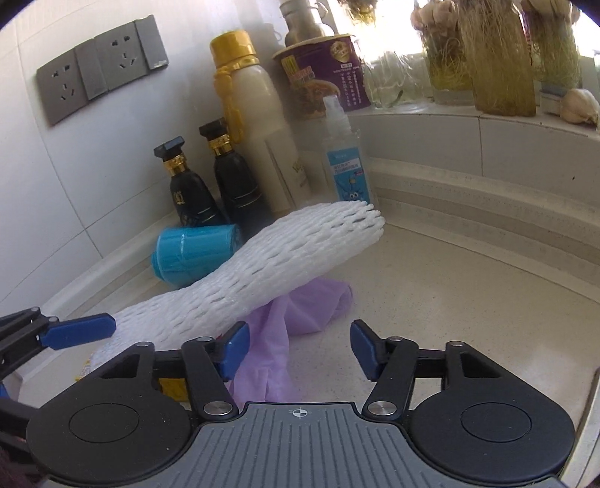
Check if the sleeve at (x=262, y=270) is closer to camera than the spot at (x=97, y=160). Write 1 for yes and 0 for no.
1
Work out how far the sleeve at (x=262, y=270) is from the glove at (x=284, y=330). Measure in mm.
Around 40 mm, point to point.
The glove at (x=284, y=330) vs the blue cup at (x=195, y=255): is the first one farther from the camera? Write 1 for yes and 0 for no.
0
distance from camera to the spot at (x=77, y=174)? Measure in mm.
That's 245 mm.
